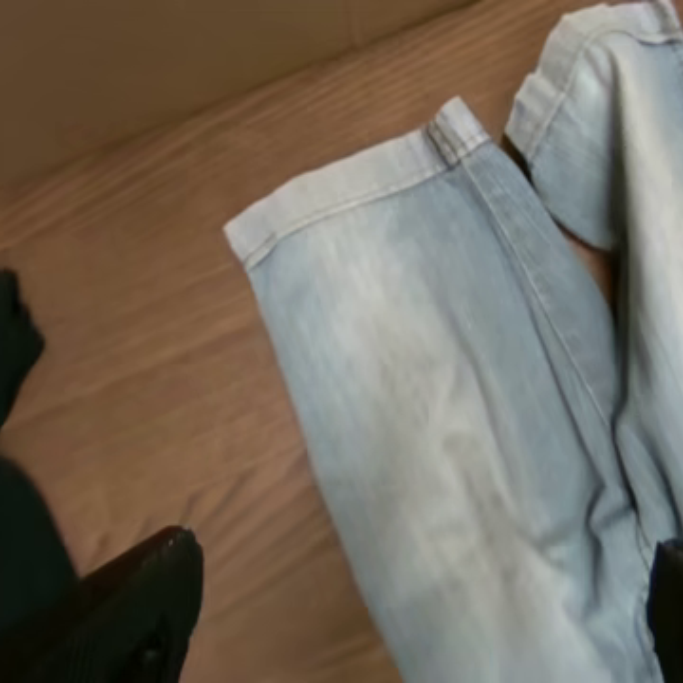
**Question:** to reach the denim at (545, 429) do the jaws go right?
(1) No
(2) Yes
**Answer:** (2)

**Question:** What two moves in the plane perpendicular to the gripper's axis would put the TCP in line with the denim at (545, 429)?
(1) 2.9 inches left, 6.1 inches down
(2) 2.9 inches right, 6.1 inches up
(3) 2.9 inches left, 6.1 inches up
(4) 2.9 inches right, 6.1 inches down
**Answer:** (4)

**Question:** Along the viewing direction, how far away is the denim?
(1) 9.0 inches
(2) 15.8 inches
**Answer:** (2)

